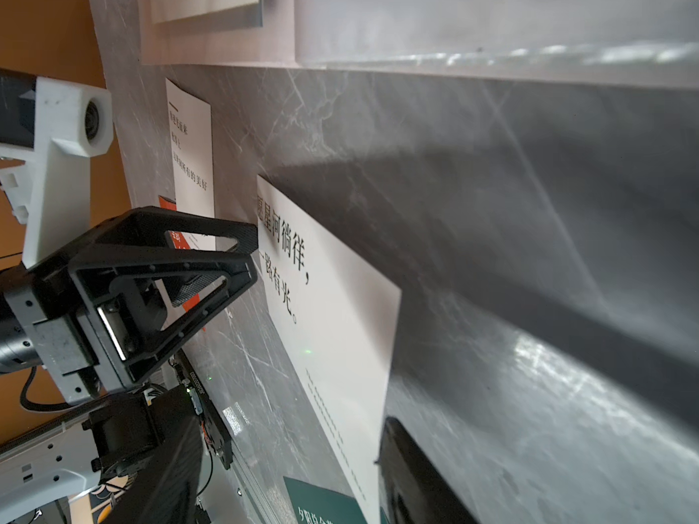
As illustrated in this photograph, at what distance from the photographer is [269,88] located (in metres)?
0.163

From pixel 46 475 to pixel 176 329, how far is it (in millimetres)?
358

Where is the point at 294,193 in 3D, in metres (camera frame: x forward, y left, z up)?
(0.172, 0.030, 0.034)

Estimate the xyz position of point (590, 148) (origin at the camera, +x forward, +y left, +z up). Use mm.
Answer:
(87, -54, 25)

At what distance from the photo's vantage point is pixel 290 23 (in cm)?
11.7

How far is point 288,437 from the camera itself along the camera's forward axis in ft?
0.897

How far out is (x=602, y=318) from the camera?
9.7 cm

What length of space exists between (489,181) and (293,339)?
5.86 inches

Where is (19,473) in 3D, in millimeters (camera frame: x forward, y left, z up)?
(318, 365, -220)

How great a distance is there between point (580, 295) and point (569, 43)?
0.058 m

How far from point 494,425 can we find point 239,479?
42.8 centimetres

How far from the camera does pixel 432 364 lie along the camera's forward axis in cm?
14.0

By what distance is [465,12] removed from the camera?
0.074 meters

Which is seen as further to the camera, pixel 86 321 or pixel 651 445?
pixel 86 321

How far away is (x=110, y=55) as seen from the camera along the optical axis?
38.4 cm

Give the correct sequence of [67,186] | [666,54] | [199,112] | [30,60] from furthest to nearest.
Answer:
1. [30,60]
2. [199,112]
3. [67,186]
4. [666,54]

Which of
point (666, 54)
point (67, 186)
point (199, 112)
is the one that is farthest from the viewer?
point (199, 112)

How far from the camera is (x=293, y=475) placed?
28.6 centimetres

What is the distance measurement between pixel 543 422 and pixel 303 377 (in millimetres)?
136

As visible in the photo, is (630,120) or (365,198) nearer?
(630,120)

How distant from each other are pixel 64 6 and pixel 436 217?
60.3cm

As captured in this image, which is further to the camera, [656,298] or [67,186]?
[67,186]

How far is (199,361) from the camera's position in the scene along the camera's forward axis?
441 mm
